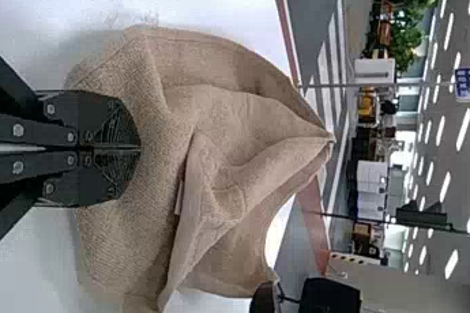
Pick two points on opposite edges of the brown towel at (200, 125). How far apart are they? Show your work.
Physical span: about 27.0 cm
Edges: (193, 32), (214, 293)
Span in pixels = sqrt((214 - 193)^2 + (293 - 32)^2) = 262 px
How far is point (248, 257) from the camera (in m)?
0.343
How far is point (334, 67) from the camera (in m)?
5.415
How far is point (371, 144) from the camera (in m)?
8.935
